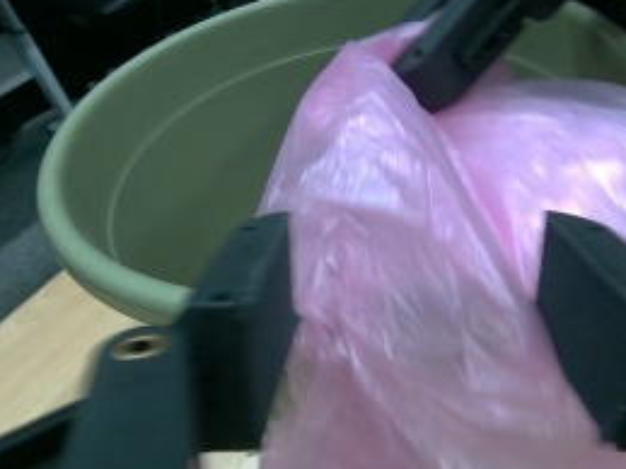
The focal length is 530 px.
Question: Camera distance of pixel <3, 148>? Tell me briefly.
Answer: Seen from the camera, pixel <3, 148> lies at a depth of 2059 millimetres.

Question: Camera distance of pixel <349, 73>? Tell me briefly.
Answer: Seen from the camera, pixel <349, 73> lies at a depth of 142 millimetres.

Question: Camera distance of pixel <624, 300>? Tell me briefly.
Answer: Seen from the camera, pixel <624, 300> lies at a depth of 66 millimetres.

